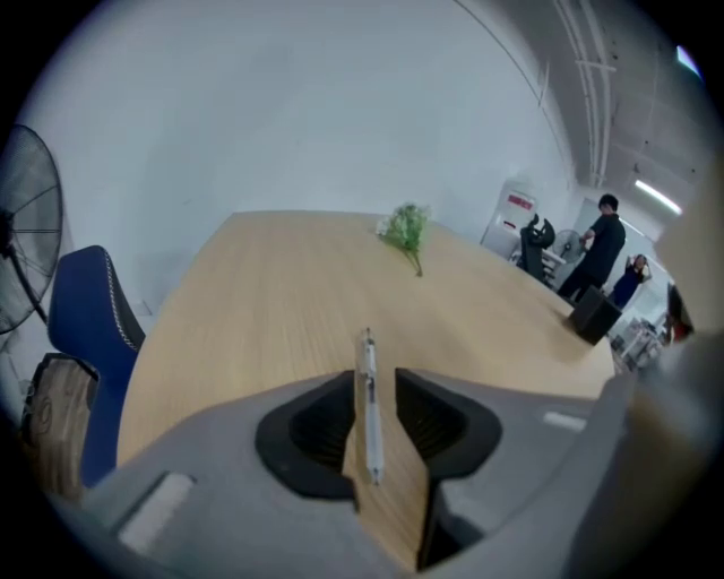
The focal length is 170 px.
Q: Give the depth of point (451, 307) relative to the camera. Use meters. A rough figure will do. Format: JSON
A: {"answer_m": 0.27}
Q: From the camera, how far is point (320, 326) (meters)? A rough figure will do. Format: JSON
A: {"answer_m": 0.19}
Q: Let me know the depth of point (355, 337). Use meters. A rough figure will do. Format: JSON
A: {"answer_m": 0.19}
